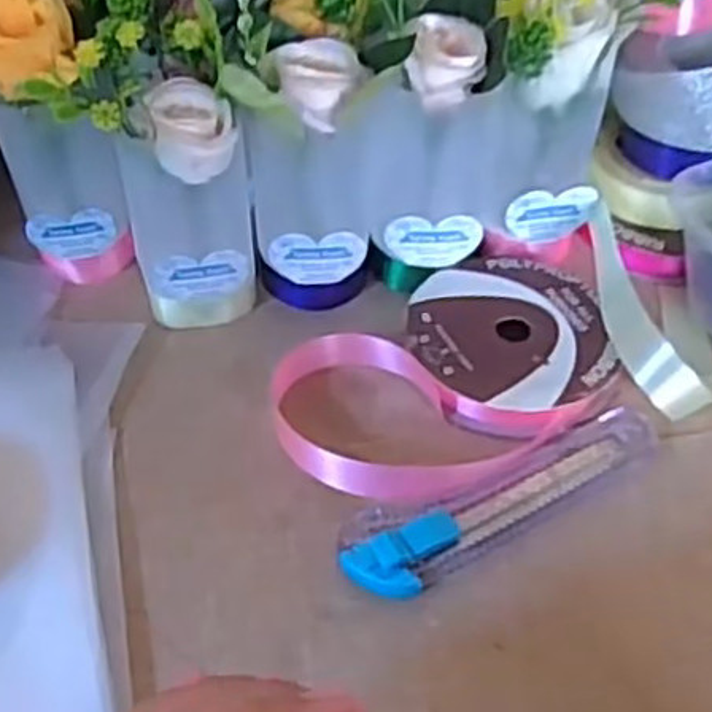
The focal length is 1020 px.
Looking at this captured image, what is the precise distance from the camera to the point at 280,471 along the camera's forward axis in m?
0.431

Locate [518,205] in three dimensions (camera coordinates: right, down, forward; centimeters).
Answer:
(7.6, -7.2, 49.3)

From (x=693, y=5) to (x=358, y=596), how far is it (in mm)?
325

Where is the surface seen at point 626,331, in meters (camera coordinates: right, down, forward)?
(0.112, -0.011, 0.441)

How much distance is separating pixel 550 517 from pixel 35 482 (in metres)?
0.213

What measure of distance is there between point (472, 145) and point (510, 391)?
0.113 meters

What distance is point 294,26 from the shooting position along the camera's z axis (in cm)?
46.1

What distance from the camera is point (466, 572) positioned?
40.3 centimetres

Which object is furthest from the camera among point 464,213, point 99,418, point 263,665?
point 464,213

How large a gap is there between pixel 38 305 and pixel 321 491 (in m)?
0.187

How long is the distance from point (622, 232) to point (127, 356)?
249 millimetres

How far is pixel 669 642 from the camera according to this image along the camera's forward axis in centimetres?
38.6

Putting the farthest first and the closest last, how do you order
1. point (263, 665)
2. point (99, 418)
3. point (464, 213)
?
point (464, 213) > point (99, 418) > point (263, 665)

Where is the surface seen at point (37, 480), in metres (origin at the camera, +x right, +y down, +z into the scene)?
(-0.136, 0.053, 0.424)

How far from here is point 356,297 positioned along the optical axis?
518mm

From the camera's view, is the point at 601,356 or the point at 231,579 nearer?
the point at 231,579

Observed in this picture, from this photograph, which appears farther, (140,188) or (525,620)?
(140,188)

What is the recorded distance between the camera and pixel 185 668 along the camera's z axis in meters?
0.375

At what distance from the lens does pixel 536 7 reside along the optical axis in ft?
1.422

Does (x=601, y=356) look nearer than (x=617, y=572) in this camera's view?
No

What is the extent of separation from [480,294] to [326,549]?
14.9 cm

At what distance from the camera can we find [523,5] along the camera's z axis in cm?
43.6

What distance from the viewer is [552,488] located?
0.425 m
